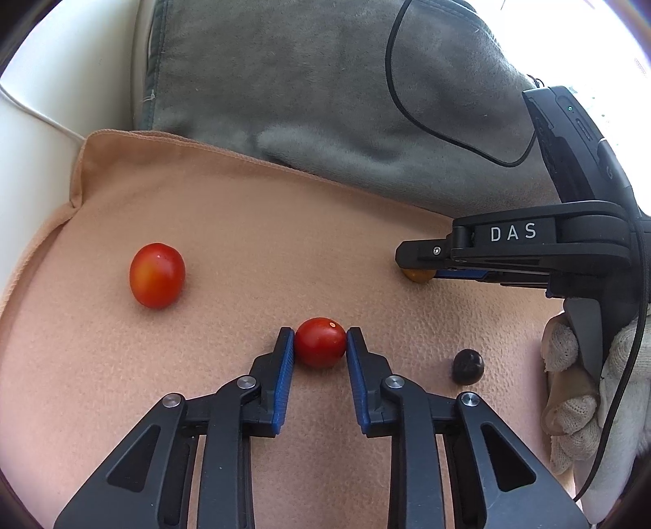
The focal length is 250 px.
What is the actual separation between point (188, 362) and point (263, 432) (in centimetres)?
5.6

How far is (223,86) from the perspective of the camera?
0.146 metres

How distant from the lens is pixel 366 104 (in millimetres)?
152

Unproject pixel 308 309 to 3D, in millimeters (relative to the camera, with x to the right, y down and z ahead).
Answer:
(-7, 21, 138)

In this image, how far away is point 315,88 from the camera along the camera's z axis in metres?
0.150

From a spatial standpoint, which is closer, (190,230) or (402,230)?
(190,230)

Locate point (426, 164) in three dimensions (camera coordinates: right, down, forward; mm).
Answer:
(86, -87, 179)

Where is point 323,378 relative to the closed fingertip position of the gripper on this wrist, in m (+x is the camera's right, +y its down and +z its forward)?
(0.002, 0.019, -0.014)

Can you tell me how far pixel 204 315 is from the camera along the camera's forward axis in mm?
117

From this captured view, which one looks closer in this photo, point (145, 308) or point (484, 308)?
point (145, 308)

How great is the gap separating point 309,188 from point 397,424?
0.177 metres

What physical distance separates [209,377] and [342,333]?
0.218 feet

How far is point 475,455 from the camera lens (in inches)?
1.65

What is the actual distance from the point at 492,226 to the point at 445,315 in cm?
10.4

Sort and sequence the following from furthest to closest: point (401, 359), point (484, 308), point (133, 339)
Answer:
point (484, 308), point (401, 359), point (133, 339)

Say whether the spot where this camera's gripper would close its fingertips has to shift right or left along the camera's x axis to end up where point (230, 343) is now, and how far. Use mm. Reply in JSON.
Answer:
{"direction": "left", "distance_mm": 44}

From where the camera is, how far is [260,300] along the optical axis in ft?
0.434

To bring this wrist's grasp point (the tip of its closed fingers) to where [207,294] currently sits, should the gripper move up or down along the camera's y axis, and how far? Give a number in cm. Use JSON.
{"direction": "up", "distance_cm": 2.2}

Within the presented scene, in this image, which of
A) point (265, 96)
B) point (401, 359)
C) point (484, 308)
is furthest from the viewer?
point (484, 308)

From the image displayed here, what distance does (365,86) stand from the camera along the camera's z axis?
0.461 ft

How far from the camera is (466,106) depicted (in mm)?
137

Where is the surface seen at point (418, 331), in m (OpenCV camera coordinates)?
(0.063, 0.039, 0.150)

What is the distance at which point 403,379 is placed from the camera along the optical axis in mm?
79

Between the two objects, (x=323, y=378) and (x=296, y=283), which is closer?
(x=323, y=378)

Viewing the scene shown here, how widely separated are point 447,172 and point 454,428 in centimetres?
18.8

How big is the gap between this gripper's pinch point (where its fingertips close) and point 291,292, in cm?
3.0

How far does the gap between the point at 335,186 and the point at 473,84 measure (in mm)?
146
